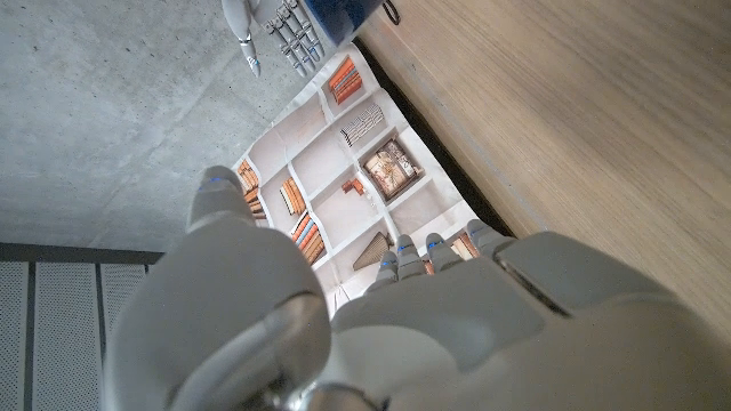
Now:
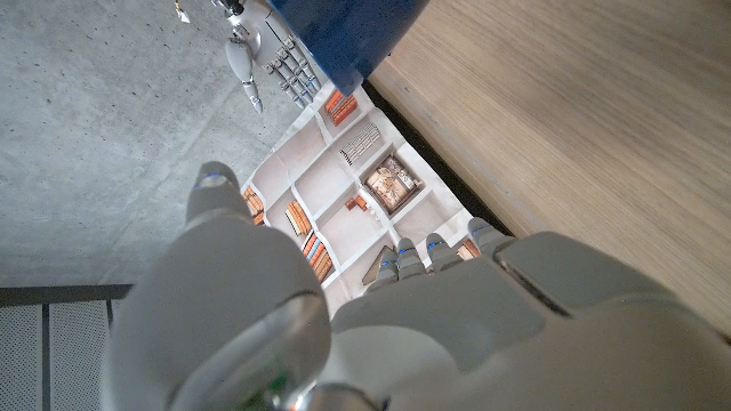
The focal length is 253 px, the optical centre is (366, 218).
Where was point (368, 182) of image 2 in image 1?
[367, 165]
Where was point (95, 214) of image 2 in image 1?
[85, 174]
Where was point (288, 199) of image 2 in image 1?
[284, 176]
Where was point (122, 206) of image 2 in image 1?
[114, 169]
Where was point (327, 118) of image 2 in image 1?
[330, 95]
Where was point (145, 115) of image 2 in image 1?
[139, 75]
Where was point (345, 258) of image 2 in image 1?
[338, 242]
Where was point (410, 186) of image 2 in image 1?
[410, 173]
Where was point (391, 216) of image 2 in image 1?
[387, 202]
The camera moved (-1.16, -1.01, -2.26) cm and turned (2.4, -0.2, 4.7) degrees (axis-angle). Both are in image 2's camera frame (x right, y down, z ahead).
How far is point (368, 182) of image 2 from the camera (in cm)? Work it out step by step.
In image 1: (367, 165)
Lens distortion: small
Corrected for the turn = (367, 165) rotated by (-2.4, 0.2, -4.7) degrees = (364, 176)
Shift in y = 176 - 182 = -6 px, too small to triangulate
Depth: about 76.6 cm
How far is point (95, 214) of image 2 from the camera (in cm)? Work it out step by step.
In image 1: (85, 174)
Lens distortion: small
Corrected for the turn = (85, 174) rotated by (-2.4, 0.2, -4.7) degrees = (86, 208)
Shift in x = 86 - 95 = -9 px, too small to triangulate
Depth: about 100.3 cm
